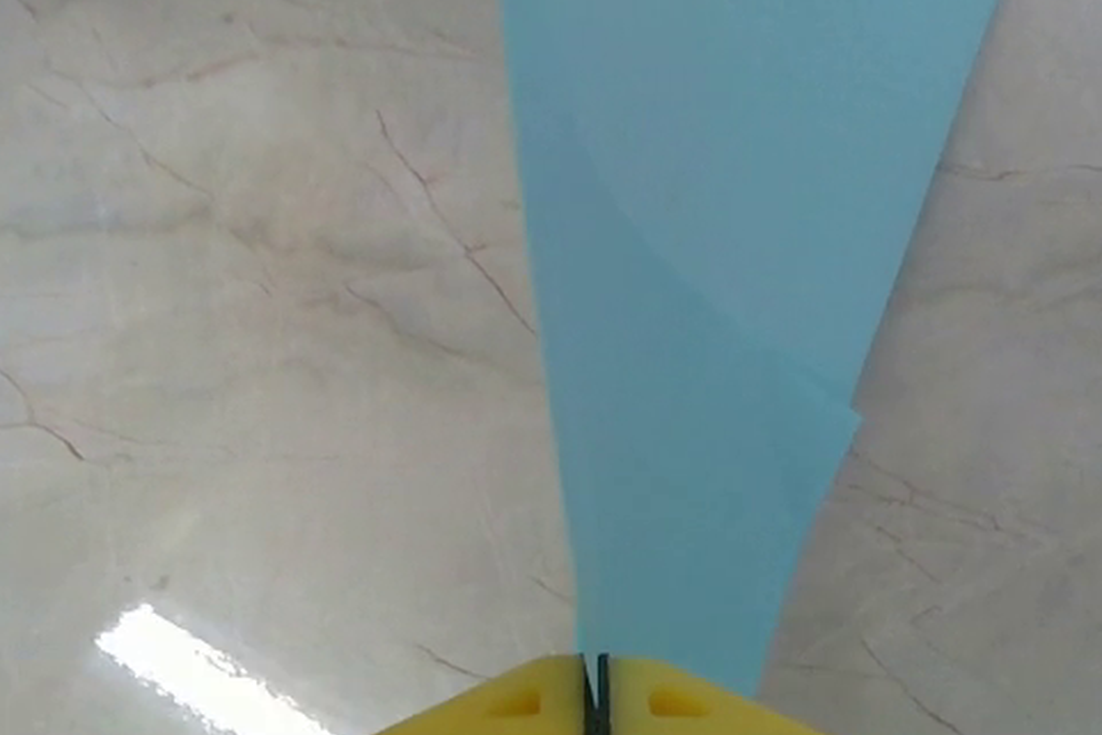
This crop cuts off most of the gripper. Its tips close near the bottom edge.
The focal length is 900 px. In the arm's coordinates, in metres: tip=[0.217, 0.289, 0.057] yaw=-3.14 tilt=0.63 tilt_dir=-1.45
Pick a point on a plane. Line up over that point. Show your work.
Plane: at (745, 230)
Where the gripper would land: (625, 647)
Offset right in the picture: about 0.021 m
Offset up in the picture: about 0.067 m
Picture right, in the arm's axes = (cos(yaw), sin(yaw)) = (cos(-3.14), sin(-3.14)) = (-1.000, -0.002)
Picture up, in the arm's axes = (-sin(yaw), cos(yaw)) = (0.002, -1.000)
Move = offset right * picture right + offset up * picture up = 0.021 * (-1.000, -0.002) + 0.067 * (0.002, -1.000) = (-0.021, -0.067) m
New position = tip + move = (0.217, 0.289) + (-0.021, -0.067) = (0.196, 0.222) m
Length of the move = sqrt((-0.021)^2 + (-0.067)^2) = 0.070 m
Lined up to begin with (within 0.02 m)? 0.070 >= 0.02, so no
